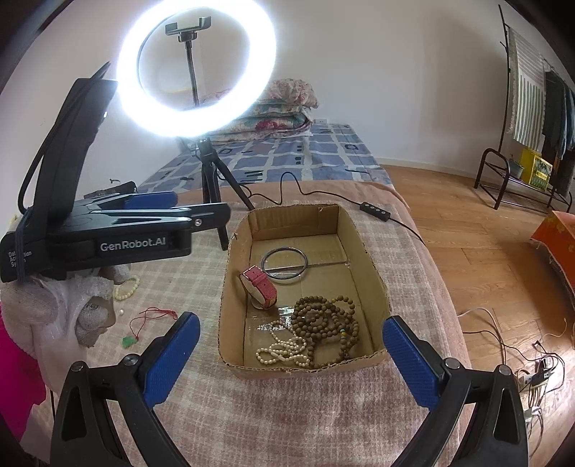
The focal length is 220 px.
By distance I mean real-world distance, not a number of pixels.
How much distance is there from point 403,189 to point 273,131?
86.1 centimetres

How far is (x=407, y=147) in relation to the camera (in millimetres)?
1419

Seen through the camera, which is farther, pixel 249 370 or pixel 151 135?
pixel 151 135

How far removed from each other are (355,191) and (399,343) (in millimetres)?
492

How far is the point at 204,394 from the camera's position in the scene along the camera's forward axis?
8.07 inches

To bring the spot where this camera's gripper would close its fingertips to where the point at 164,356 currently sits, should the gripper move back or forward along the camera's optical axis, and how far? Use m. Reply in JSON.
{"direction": "back", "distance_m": 0.060}

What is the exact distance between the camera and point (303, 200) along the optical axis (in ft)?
1.65

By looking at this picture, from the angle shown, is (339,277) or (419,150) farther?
(419,150)

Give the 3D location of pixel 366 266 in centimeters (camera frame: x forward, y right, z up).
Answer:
(27.2, 9.9, -2.1)

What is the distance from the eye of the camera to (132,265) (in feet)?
1.24

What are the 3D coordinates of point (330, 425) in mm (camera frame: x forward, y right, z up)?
(174, 43, -184)

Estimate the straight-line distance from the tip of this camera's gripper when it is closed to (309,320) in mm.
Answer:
141

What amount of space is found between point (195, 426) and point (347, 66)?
5.863ft

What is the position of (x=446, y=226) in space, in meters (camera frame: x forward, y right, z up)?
(0.934, 0.814, 0.121)

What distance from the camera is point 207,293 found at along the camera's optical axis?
0.32 meters

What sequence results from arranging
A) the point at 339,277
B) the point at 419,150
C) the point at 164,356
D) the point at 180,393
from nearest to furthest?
1. the point at 164,356
2. the point at 180,393
3. the point at 339,277
4. the point at 419,150

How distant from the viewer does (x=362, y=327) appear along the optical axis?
25.2cm

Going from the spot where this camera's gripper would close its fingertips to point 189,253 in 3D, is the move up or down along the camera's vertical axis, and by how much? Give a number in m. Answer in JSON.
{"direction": "up", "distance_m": 0.035}

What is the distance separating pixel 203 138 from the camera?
1.078ft

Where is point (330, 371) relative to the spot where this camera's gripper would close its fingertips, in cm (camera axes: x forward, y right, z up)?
(6.4, 4.0, -8.5)

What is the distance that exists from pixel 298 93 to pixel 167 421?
1183 mm

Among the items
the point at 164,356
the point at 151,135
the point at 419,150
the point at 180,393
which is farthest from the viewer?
the point at 419,150

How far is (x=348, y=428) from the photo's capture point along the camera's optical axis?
0.554 feet

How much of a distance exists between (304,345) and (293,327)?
0.087 ft

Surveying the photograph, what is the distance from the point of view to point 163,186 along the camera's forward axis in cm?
71.7

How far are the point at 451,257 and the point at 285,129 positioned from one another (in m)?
1.01

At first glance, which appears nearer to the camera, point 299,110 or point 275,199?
point 275,199
